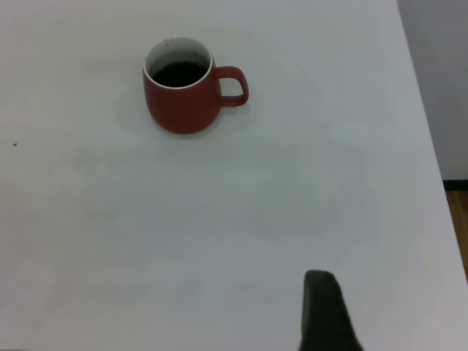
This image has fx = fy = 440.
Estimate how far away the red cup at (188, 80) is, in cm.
52.9
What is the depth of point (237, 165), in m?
0.55
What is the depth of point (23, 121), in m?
0.57
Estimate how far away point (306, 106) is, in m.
0.60
